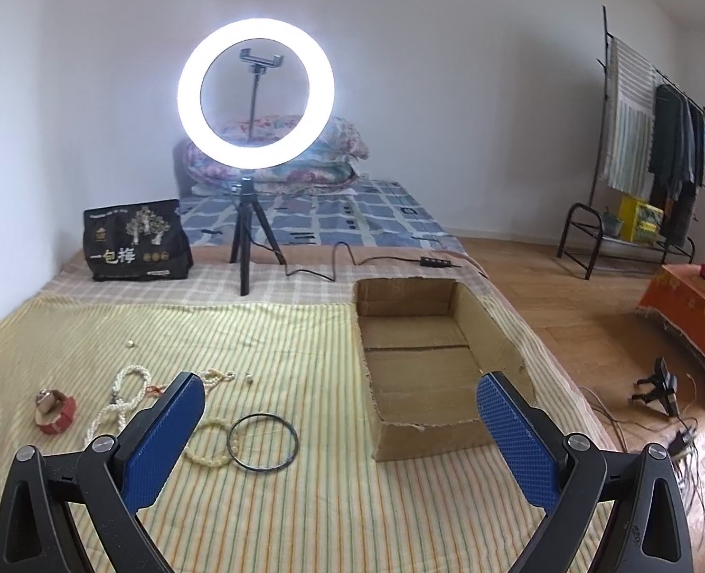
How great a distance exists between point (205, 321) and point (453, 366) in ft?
1.169

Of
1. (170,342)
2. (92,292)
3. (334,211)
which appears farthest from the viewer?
(334,211)

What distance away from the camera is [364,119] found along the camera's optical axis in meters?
1.563

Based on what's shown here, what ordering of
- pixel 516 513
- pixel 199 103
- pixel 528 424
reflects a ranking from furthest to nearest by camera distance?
pixel 199 103, pixel 516 513, pixel 528 424

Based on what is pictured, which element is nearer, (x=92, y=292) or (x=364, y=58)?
(x=92, y=292)

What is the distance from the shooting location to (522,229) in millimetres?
1914

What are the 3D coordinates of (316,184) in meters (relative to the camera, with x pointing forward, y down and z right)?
(1.255, -0.410, -0.145)

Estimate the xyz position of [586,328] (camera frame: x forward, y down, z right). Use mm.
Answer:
(1072, 176, 958)

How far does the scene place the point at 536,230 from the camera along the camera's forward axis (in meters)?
1.918

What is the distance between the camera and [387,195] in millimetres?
1376

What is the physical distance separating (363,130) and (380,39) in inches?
21.02

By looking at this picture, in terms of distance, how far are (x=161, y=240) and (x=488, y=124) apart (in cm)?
177.6

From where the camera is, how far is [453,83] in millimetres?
1473

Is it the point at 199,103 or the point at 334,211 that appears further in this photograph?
the point at 334,211

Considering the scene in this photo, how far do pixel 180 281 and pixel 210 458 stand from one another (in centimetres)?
39.1

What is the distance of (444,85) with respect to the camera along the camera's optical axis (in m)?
1.480

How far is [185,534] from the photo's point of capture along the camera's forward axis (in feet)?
0.603

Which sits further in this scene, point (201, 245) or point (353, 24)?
point (353, 24)

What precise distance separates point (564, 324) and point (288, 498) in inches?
49.01

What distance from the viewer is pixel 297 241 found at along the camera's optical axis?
31.59 inches

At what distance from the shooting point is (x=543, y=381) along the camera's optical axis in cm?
37.0

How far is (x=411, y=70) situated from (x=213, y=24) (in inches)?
42.60

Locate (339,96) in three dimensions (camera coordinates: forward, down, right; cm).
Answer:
(149.4, -99.1, -5.9)
